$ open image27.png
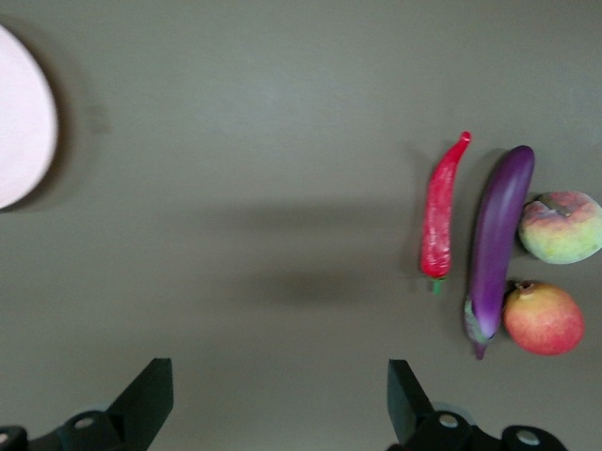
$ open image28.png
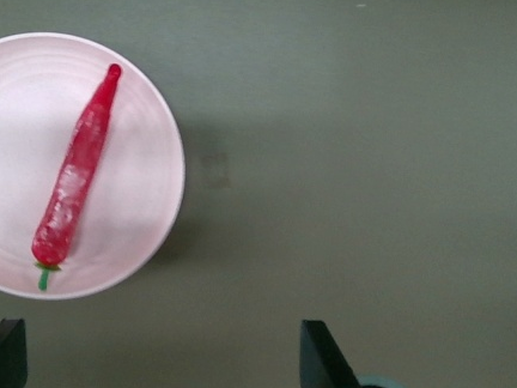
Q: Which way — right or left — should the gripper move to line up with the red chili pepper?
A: left
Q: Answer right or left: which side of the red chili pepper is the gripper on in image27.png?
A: left
